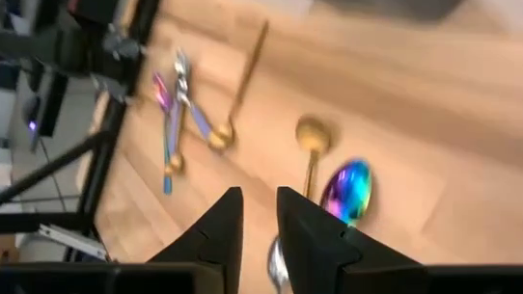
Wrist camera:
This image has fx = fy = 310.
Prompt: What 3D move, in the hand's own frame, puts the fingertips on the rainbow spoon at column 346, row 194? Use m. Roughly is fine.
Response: 0.09 meters to the right, 0.08 meters down, 0.15 meters forward

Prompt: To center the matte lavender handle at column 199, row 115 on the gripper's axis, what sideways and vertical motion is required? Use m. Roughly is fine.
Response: 0.06 meters to the left, 0.07 meters down

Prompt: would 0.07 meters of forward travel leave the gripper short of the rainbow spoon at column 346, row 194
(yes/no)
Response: Yes

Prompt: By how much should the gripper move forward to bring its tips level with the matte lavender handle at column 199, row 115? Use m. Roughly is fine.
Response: 0.36 meters

